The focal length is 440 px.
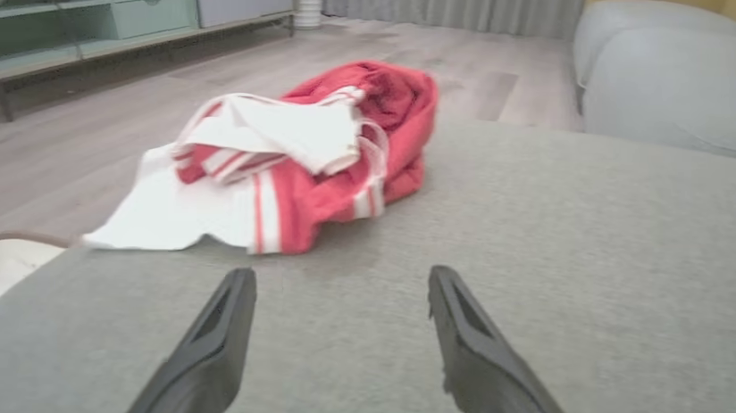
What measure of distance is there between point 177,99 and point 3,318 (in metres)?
1.652

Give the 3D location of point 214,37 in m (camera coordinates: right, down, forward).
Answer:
(-0.978, -1.076, 2.818)

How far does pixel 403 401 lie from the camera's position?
6.74 inches

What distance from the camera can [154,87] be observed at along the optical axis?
180.0 centimetres

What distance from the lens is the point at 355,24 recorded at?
3.583 meters

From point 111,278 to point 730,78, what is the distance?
3.173 feet

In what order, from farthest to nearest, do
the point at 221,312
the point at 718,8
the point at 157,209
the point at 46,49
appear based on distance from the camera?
the point at 718,8 > the point at 46,49 > the point at 157,209 > the point at 221,312

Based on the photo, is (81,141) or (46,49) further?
(46,49)

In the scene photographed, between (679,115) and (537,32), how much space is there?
123.25 inches

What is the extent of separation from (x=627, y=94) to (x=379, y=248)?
0.886 meters

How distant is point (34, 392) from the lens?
0.174m

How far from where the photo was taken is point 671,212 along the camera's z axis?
0.290 metres

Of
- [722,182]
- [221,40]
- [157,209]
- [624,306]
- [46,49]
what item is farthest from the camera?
[221,40]

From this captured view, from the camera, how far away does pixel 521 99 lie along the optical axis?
1.925 meters

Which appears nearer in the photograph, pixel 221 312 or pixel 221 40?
pixel 221 312

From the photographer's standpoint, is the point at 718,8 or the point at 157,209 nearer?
the point at 157,209

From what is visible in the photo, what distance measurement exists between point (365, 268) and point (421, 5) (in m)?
3.812

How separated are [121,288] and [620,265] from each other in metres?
0.269

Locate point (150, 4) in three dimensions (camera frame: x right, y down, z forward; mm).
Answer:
(-918, -858, 1846)

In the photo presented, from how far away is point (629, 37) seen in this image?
52.72 inches

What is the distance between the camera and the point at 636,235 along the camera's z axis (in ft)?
0.871

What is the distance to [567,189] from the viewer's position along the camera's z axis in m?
0.313

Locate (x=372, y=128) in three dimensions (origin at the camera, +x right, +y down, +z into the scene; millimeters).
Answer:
(2, -51, 294)
